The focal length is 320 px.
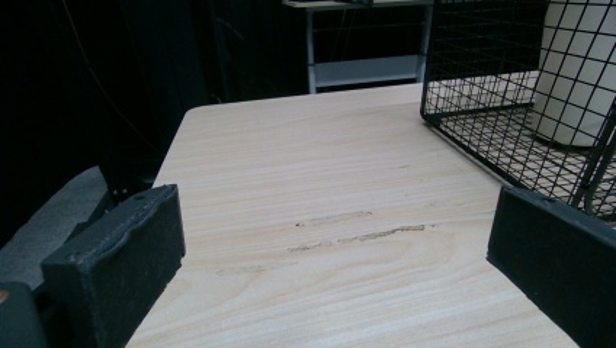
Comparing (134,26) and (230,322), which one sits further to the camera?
(134,26)

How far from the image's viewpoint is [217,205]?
0.264m

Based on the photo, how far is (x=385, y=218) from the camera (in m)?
0.234

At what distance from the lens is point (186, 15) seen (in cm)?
119.5

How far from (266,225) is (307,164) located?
0.095m

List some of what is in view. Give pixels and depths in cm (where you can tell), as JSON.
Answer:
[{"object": "pale wooden table", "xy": [313, 167], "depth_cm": 30.8}, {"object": "black wire basket", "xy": [480, 87]}, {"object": "tall whitish cup", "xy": [580, 65]}]

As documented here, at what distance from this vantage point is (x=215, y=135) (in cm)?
39.7

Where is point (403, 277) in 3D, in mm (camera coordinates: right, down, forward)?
(56, 61, 186)

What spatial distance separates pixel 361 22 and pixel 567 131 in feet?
5.307

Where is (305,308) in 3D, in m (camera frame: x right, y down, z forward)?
(-0.001, 0.074, 0.173)

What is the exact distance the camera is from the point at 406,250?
0.673 ft

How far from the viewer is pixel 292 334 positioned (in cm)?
16.1

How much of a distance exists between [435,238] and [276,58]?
1630 mm

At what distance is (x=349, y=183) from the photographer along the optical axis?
0.911 feet

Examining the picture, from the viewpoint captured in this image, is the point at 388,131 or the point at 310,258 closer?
the point at 310,258

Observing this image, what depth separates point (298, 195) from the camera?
0.882 ft

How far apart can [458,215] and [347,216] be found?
0.264 ft

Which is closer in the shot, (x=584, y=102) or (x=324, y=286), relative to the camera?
(x=324, y=286)
